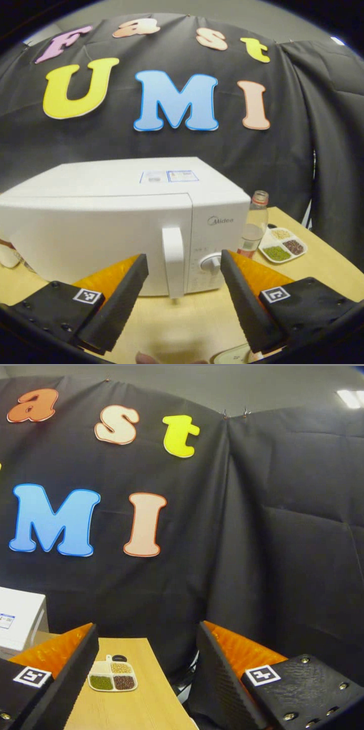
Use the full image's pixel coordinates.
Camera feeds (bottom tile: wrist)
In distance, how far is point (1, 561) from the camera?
0.52 m

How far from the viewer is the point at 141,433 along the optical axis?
71.1 centimetres

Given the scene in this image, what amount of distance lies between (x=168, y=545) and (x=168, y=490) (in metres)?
0.26

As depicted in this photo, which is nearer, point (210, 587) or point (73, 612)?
point (73, 612)

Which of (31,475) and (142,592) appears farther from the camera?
(142,592)

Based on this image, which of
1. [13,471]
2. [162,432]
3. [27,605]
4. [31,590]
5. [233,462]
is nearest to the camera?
[27,605]

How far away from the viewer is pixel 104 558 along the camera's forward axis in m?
0.72

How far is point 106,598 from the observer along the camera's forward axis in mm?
744

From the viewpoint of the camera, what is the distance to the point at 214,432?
890mm

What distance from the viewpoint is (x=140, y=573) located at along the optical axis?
79.9 centimetres

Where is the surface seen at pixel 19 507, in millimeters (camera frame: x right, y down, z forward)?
(-569, -166, 530)

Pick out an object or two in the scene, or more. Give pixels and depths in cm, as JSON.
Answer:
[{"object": "divided tray", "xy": [113, 677], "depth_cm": 48.6}]

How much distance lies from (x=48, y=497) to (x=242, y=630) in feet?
3.08

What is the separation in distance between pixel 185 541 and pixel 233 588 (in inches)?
12.09

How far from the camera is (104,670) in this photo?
0.50 metres

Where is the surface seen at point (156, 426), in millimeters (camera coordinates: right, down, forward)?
(-88, -613, 739)

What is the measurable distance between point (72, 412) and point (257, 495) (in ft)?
2.81

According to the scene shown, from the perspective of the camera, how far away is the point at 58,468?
22.72 inches
